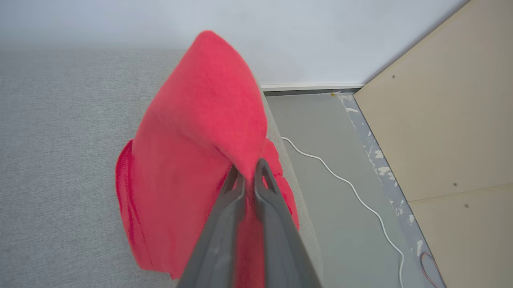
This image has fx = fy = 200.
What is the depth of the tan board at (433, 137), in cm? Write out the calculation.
Physical size ≈ 63.1 cm
Endpoints: (433, 31), (433, 197)
Apparent size = 197 - 31 = 166 px
Distance from the camera = focal length · physical size / apparent size = 200 · 63.1 / 166 = 76.0 cm
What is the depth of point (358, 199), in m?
0.857
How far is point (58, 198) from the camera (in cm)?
21.5
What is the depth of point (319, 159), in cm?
86.4
